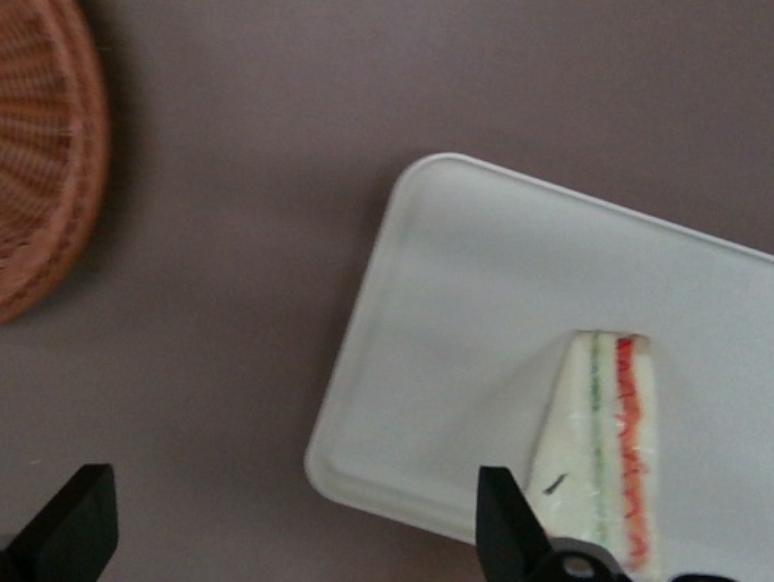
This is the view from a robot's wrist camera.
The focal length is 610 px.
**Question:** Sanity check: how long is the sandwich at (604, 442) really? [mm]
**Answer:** 129 mm, roughly.

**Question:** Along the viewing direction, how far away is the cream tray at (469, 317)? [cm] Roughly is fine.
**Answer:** About 41 cm from the camera.

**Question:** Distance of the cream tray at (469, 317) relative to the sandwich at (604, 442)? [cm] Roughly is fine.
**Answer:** Just about 11 cm.

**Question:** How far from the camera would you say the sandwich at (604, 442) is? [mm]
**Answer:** That's 377 mm.

